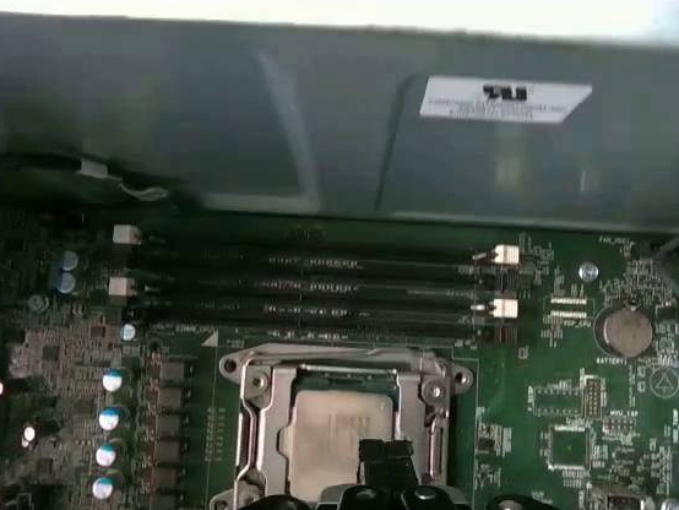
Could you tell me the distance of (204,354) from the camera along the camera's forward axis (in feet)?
0.650

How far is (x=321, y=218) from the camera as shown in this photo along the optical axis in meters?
0.205

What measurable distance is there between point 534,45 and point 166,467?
0.621 ft

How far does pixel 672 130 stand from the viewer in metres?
0.102

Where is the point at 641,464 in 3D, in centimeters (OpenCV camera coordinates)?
(12.3, 8.5, 18.9)

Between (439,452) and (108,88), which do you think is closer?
(108,88)

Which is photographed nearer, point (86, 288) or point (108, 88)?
point (108, 88)

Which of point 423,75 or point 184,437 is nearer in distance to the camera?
point 423,75

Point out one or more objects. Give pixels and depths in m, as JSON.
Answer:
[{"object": "coin battery", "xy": [623, 330], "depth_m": 0.190}, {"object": "cpu cover", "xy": [254, 395], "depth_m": 0.190}]

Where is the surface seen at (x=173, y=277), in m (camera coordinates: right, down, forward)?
(-0.068, 0.009, 0.201)

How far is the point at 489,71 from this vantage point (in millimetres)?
84

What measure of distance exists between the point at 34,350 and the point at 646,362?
0.252 m

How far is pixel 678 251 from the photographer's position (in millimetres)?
199

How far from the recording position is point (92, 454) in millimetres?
194

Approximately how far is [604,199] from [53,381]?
0.220 metres

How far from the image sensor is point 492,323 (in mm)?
188

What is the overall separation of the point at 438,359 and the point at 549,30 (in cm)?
14.2

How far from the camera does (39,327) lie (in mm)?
201
